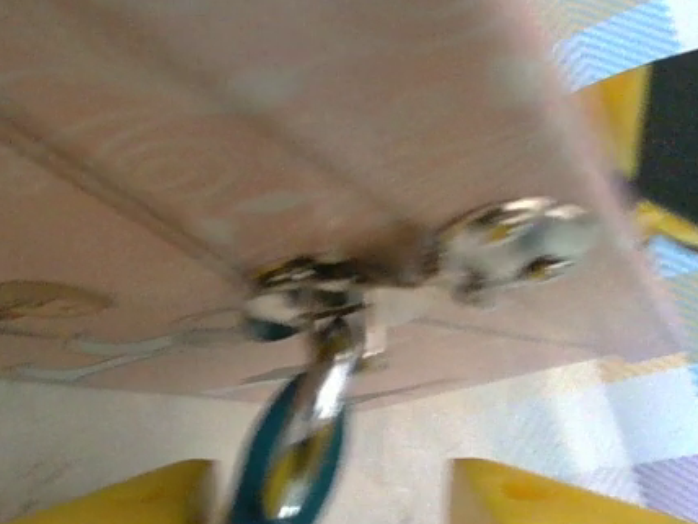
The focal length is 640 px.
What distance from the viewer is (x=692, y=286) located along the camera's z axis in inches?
25.15

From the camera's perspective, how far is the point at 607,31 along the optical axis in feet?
2.131

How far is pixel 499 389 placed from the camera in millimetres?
313

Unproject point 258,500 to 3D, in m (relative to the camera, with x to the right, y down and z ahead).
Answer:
(-0.010, 0.026, 0.070)

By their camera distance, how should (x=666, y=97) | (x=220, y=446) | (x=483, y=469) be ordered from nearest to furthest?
1. (x=483, y=469)
2. (x=220, y=446)
3. (x=666, y=97)

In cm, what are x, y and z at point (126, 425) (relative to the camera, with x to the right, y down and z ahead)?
(-3.9, 2.8, 11.0)

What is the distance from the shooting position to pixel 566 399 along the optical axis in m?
0.444

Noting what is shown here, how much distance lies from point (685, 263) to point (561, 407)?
0.998 ft

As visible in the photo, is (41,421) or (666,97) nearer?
(41,421)

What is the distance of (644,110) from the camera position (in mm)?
178

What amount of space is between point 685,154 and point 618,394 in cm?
55.7

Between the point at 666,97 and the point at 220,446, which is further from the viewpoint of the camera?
the point at 666,97

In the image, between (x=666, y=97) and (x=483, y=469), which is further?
(x=666, y=97)

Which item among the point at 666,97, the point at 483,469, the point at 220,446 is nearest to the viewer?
the point at 483,469

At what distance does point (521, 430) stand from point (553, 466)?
55mm

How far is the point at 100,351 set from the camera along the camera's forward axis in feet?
0.304

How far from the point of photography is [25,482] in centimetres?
9.1

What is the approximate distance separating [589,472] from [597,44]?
0.432 metres

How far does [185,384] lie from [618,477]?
1.656ft

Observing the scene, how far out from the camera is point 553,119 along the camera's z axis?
0.060 metres

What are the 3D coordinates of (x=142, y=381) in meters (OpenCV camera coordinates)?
(-0.036, 0.021, 0.110)

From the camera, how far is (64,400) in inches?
3.98
